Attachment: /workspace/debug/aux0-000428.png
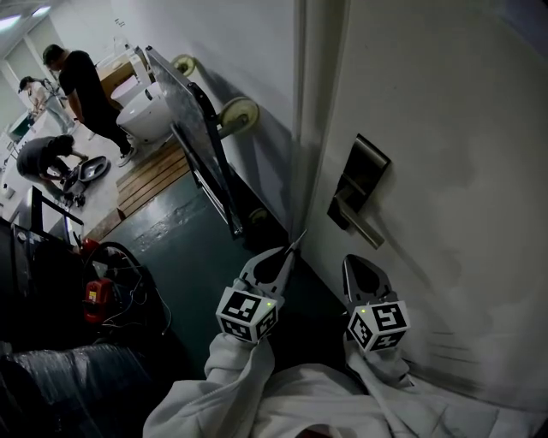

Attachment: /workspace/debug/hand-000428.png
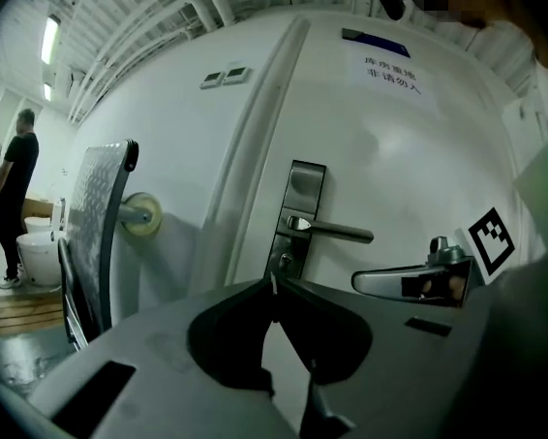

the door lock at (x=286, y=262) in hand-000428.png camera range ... 266 millimeters
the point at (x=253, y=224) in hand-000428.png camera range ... 295 millimeters
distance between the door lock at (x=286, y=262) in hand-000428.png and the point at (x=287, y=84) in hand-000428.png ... 451 millimeters
